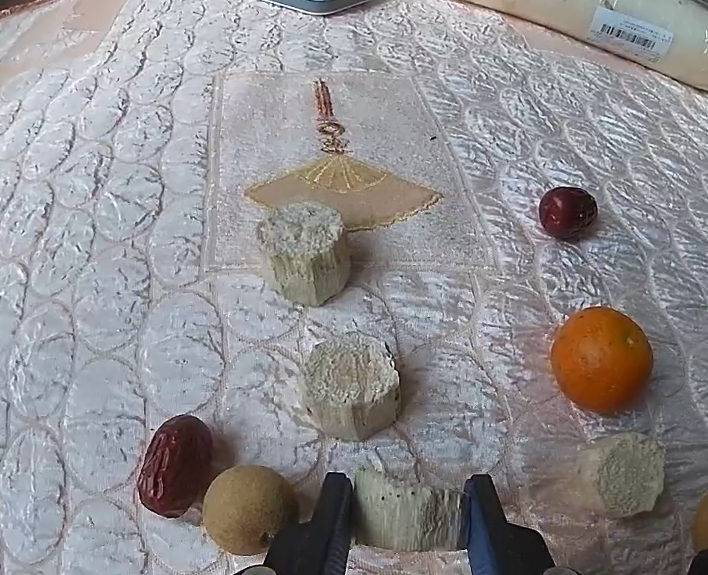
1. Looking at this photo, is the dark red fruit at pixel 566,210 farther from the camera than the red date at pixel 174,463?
Yes
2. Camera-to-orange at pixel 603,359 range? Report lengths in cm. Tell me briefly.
I'd estimate 12.9 centimetres.
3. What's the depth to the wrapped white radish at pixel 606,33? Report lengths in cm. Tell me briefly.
Maybe 27.9 centimetres.
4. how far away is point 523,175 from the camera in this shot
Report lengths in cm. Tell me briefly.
Estimated at 20.5 centimetres.
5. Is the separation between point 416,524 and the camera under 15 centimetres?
Yes
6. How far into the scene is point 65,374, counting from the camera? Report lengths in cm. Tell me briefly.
14.2 centimetres from the camera.
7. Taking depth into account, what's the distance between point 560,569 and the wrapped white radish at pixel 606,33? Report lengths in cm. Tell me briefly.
34.8 centimetres
